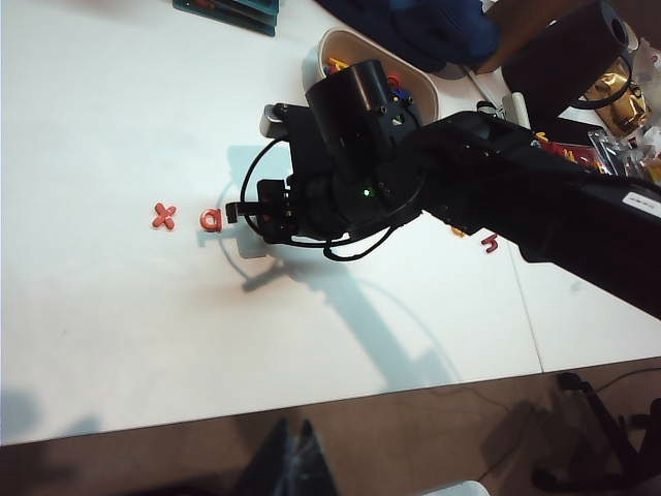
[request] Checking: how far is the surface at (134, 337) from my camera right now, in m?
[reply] 0.42
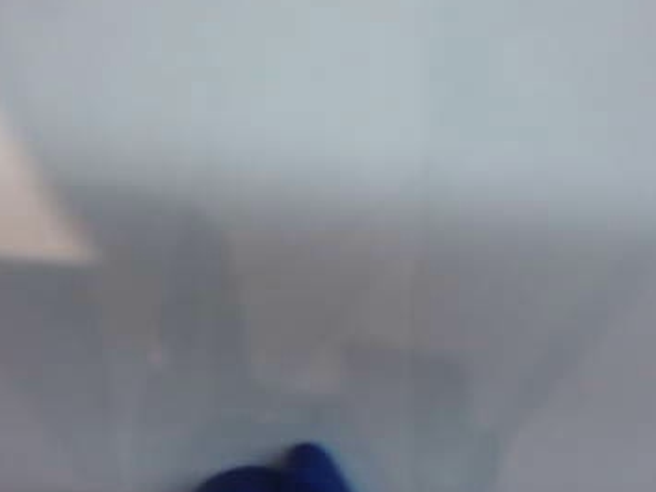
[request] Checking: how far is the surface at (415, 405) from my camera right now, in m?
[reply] 0.10
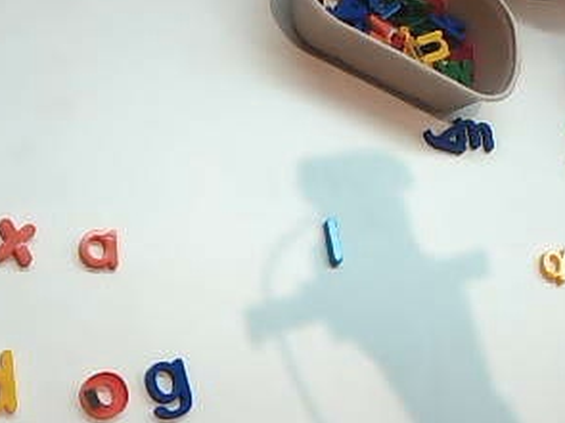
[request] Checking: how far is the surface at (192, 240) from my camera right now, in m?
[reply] 0.53
